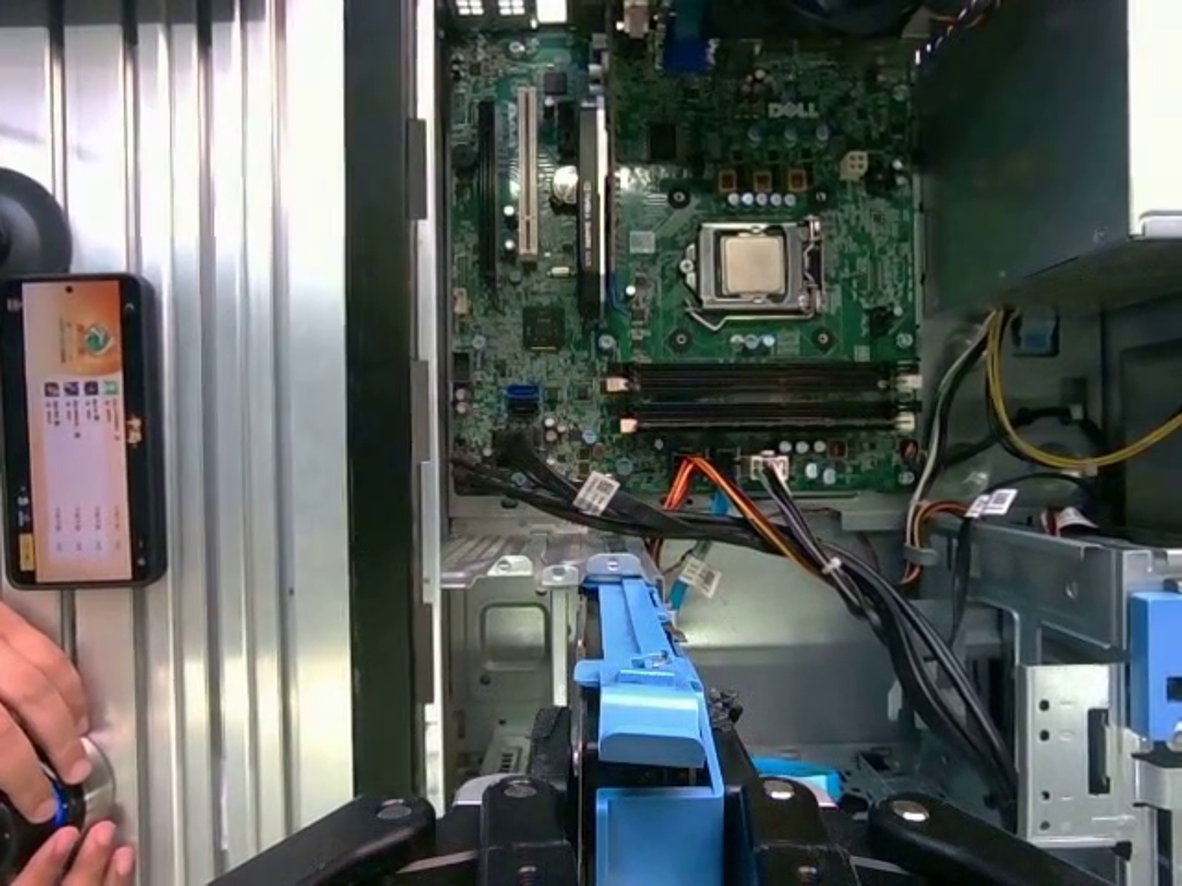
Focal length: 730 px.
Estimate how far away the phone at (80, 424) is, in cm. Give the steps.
True span ≈ 16.4 cm
Edge pixels: (74, 276), (88, 585)
Span in pixels = √((88 − 74)² + (585 − 276)²) = 309 px
Depth = focal length × true span / span in pixels = 730 × 16.4 / 309 = 38.7 cm
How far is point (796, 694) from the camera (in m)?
0.401
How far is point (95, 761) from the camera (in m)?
0.391
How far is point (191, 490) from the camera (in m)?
0.396
